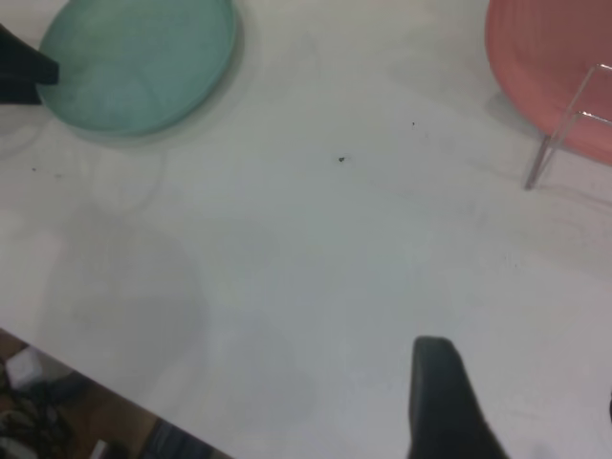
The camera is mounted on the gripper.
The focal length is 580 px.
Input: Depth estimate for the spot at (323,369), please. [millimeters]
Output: Around 420mm
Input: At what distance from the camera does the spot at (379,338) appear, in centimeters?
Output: Around 41.9cm
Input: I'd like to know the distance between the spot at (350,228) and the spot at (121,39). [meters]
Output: Around 0.318m
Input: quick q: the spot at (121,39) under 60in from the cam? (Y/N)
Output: Y
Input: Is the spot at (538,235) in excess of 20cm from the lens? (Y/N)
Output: Y
